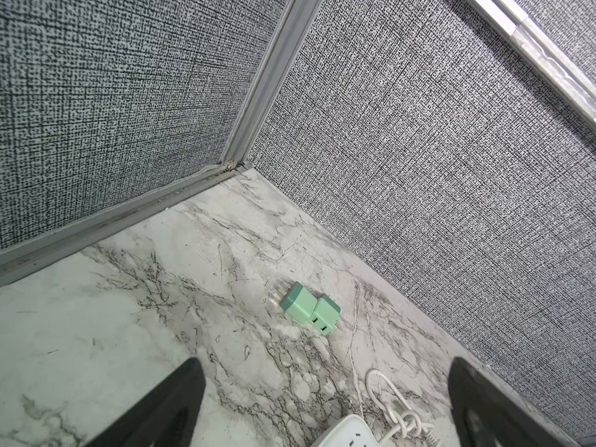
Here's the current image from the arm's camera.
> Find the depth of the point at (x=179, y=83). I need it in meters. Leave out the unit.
0.362
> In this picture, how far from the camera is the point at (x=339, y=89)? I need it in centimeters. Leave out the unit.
49.8
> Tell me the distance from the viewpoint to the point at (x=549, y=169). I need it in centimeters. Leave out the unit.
42.3
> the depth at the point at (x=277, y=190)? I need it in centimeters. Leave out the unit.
57.4
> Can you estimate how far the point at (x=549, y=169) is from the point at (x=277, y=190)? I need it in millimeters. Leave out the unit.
534
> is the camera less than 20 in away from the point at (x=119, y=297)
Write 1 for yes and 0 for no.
1
